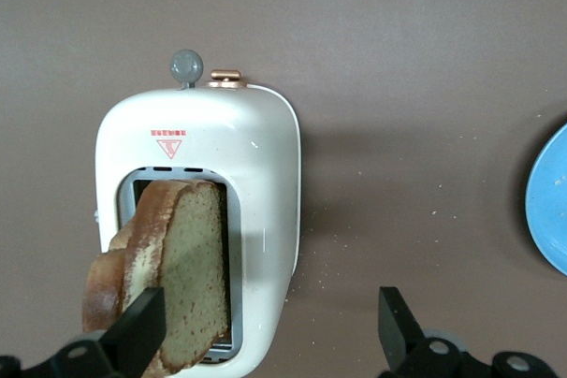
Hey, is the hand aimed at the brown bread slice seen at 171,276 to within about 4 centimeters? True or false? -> False
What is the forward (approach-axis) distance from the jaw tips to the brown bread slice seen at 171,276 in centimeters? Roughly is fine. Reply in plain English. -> The brown bread slice seen at 171,276: 2 centimeters.
